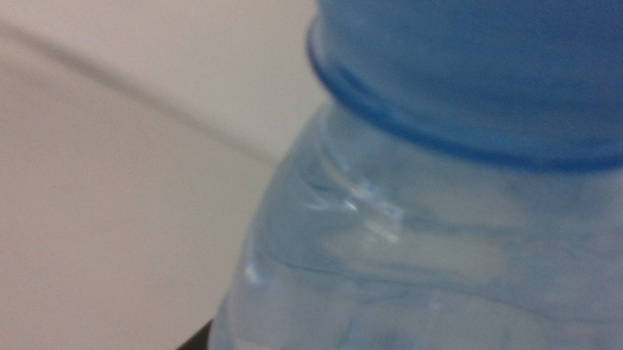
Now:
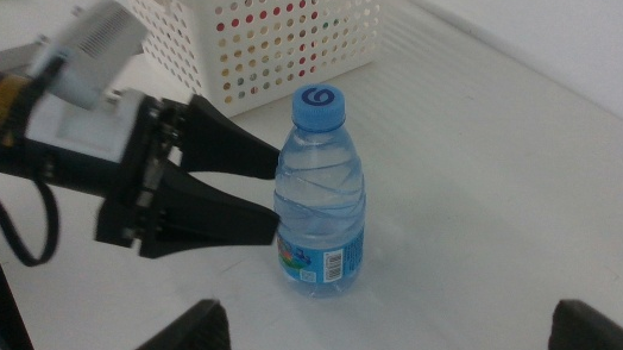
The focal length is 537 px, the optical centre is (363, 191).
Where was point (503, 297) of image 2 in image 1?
out of view
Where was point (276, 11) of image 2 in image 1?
out of view
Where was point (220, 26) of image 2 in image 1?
out of view
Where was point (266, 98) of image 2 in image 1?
out of view
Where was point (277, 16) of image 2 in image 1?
out of view
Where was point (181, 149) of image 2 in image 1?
moved
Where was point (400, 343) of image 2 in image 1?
out of view
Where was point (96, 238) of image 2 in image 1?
moved
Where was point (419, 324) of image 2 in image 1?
out of view
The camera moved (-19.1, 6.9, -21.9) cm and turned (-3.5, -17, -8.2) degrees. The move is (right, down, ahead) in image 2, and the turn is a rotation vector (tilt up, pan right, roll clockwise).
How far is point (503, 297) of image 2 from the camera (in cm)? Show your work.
Same point in image 1: out of view, so can't triangulate
Depth ≈ 43.0 cm
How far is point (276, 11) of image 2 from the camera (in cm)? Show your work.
Same point in image 1: out of view, so can't triangulate
Depth ≈ 53.3 cm
